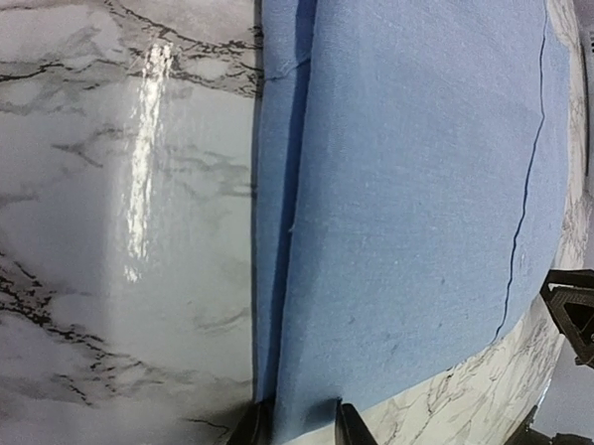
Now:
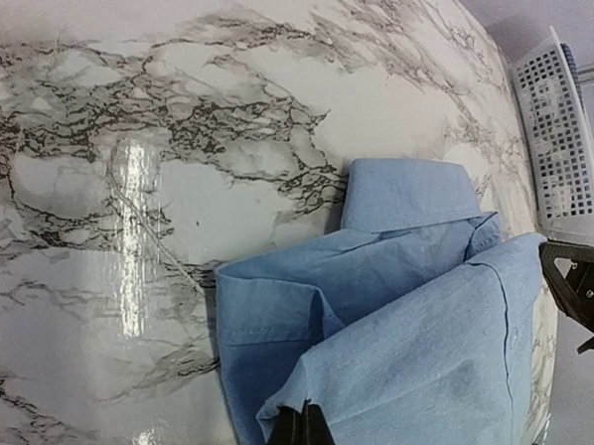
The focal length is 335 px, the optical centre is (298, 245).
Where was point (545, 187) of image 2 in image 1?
out of view
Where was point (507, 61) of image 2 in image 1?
[580, 22]
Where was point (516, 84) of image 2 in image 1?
[586, 47]
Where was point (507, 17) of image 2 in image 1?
out of view
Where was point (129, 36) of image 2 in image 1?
out of view
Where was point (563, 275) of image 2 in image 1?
moved
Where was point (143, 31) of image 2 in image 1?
out of view
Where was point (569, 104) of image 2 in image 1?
out of view
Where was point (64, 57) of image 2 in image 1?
out of view
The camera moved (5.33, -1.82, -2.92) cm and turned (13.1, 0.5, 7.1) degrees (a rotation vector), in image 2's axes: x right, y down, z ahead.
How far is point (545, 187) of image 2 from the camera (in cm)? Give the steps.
In image 1: out of view, so can't triangulate
Estimated depth ≈ 40.2 cm
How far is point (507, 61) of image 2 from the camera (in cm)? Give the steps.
In image 1: (580, 22)
Lens distortion: too large to triangulate
Estimated depth ≈ 44.5 cm
